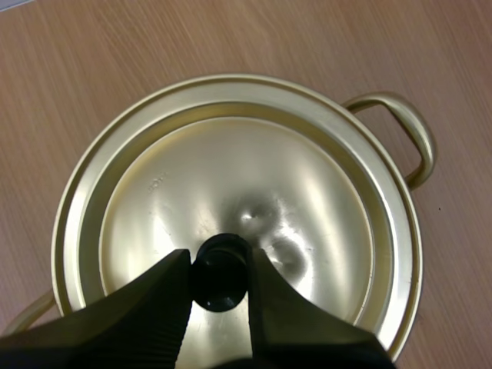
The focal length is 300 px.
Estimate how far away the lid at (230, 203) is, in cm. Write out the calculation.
Actual size ≈ 17.1 cm
Edge pixels: (69, 182), (417, 229)
Size in pixels = √((417 − 69)² + (229 − 182)²) = 351 px
Depth = focal length × actual size ÷ size in pixels = 300 × 17.1 ÷ 351 = 14.6 cm
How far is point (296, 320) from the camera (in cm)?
6.3
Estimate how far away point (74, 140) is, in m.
0.214
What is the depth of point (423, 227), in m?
0.223
